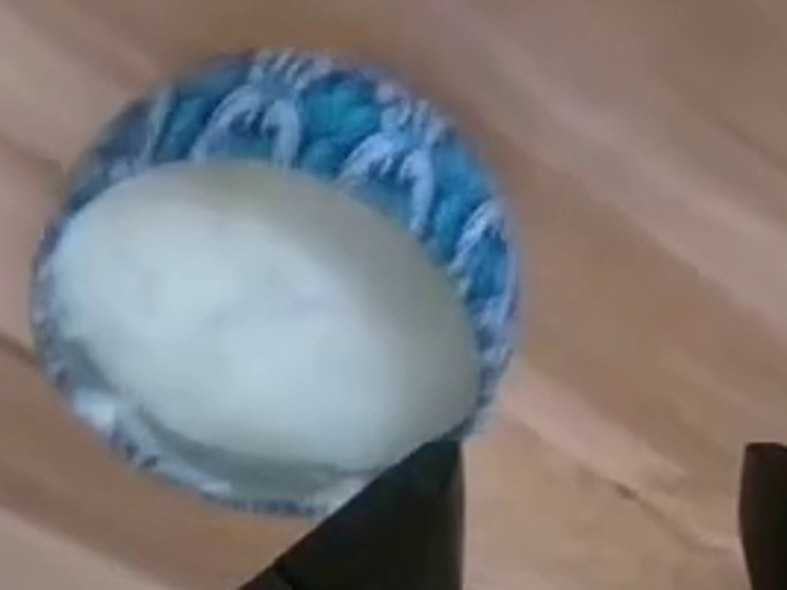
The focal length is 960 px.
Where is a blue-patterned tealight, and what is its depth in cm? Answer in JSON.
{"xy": [275, 278], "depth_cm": 12.7}
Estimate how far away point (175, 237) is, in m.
0.123
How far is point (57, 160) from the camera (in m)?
0.156
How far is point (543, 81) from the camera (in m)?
0.147
